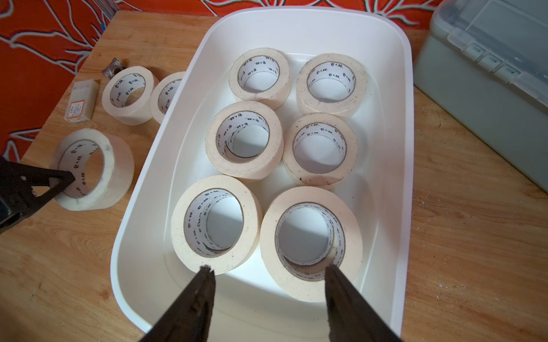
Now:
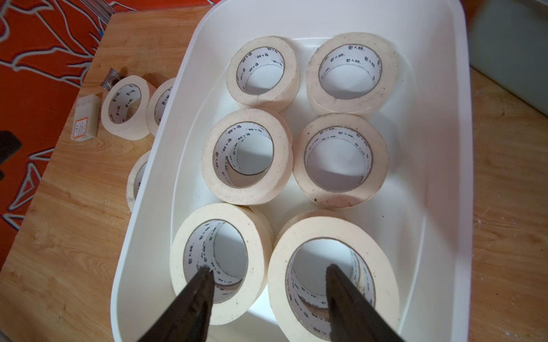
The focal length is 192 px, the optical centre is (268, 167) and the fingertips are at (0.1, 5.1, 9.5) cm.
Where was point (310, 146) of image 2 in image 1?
[297, 138]
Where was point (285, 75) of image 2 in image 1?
[279, 80]
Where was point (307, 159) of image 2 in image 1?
[294, 147]
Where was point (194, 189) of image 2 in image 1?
[191, 169]
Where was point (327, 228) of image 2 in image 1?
[310, 194]
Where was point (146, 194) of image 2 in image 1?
[151, 167]
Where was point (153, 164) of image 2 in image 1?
[160, 141]
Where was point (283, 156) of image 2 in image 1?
[277, 139]
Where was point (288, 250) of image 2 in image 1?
[279, 212]
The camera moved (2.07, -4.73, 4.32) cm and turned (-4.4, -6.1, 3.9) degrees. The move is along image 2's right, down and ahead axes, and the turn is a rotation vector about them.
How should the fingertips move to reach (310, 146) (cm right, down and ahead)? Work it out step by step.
Match in image 1: (297, 138)
Lens distortion: small
Without the rotation = (297, 138) rotated by (4.4, 6.1, -3.9) degrees = (316, 119)
Parallax in y = 119 − 146 = -27 px
Pixels from centre = 119 − 167 = -48 px
Depth = (focal length × move down − pixels from centre × move ahead) / parallax = (192 × (-4.73) − (-48) × 4.32) / (-27) = (-908.16 − (-207.36)) / (-27) = -700.8 / (-27) = 26.0 cm
Right of the camera ≈ 5.7 cm
Down from the camera ≈ -2.6 cm
From the fingertips = (right, down, depth) − fingertips = (5.7, -2.6, 26.0) − (0.1, 5.1, 9.5) = (5.6, -7.7, 16.5) cm
Between the fingers? no
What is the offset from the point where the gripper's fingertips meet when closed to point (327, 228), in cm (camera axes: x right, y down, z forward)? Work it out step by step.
Match in image 1: (310, 194)
Lens distortion: small
Without the rotation = (310, 194) rotated by (4.4, 6.1, -3.9) degrees = (333, 176)
Parallax in y = 176 − 228 = -52 px
Pixels from centre = 176 − 167 = 9 px
Depth = (focal length × move down − pixels from centre × move ahead) / parallax = (192 × (-4.73) − 9 × 4.32) / (-52) = (-908.16 − 38.88) / (-52) = -947.04 / (-52) = 18.2 cm
Right of the camera ≈ 5.6 cm
Down from the camera ≈ 5.4 cm
From the fingertips = (right, down, depth) − fingertips = (5.6, 5.4, 18.2) − (0.1, 5.1, 9.5) = (5.5, 0.3, 8.7) cm
Between the fingers? no
